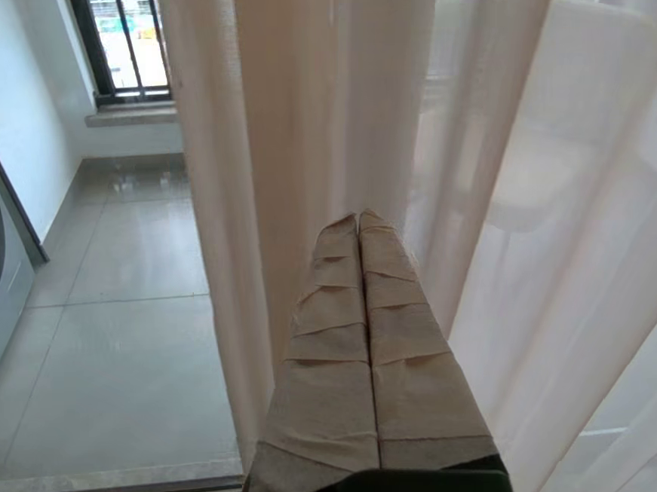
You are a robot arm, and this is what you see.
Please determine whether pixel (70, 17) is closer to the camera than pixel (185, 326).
no
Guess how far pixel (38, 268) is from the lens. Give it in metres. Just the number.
1.71
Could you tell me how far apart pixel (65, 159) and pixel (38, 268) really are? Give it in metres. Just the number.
0.53
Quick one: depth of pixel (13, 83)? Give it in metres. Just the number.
1.65
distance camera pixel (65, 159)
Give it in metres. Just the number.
2.00
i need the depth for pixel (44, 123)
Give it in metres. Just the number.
1.85
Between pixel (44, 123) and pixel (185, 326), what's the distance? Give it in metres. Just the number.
1.03
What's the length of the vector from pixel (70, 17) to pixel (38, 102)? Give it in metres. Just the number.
0.35
